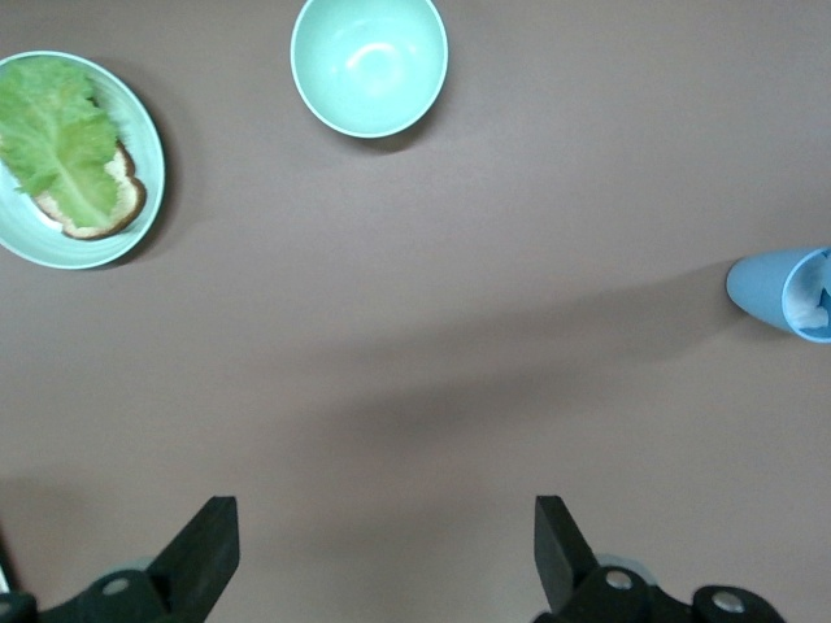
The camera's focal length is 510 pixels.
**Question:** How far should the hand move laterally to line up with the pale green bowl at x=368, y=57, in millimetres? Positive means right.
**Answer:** -38

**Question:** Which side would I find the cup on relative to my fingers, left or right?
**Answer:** right

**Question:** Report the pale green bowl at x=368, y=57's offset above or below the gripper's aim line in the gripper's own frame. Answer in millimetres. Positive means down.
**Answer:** -275

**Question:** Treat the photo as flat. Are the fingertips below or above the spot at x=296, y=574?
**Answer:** above

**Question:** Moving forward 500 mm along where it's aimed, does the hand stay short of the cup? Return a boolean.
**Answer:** false

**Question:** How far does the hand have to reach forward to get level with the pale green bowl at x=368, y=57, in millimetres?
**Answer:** 324

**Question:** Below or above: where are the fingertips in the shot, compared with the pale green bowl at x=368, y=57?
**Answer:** below

